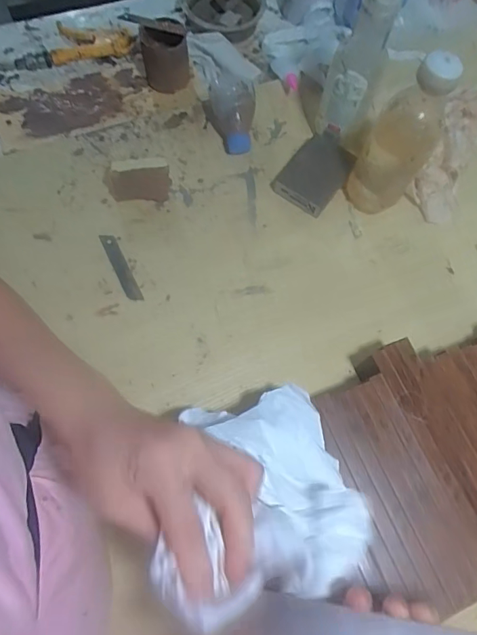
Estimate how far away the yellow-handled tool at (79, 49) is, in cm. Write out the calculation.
Edges: (15, 59), (135, 41)
Physical size across the line of sight ≈ 17.9 cm
Size in pixels = √((135 - 15)² + (59 - 41)²) = 121 px
Focal length ≈ 480 px
Depth = focal length × physical size / size in pixels = 480 × 17.9 / 121 = 71.0 cm
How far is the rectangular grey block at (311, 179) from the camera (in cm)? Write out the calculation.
Edges: (338, 137), (286, 200)
Physical size across the line of sight ≈ 11.0 cm
Size in pixels = √((338 - 286)² + (200 - 137)²) = 82 px
Depth = focal length × physical size / size in pixels = 480 × 11.0 / 82 = 64.4 cm
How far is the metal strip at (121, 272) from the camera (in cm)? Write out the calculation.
Edges: (105, 235), (137, 301)
Physical size across the line of sight ≈ 8.9 cm
Size in pixels = √((137 - 105)² + (301 - 235)²) = 73 px
Depth = focal length × physical size / size in pixels = 480 × 8.9 / 73 = 58.5 cm
